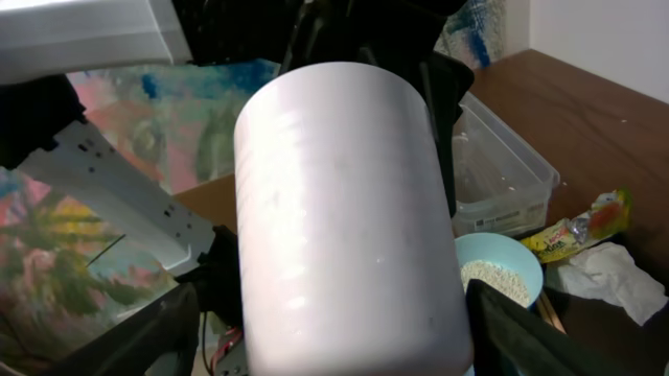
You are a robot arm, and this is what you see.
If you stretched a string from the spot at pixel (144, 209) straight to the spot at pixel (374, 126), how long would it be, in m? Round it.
My estimate is 0.35m.
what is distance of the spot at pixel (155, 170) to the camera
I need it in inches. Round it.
It's 39in away.
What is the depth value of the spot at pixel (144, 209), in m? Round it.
Its depth is about 0.36m.
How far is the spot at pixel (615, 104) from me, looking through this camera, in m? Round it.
Roughly 0.62m from the viewpoint.
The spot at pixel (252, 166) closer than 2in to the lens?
No
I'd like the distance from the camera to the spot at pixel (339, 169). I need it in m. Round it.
It's 0.09m away.
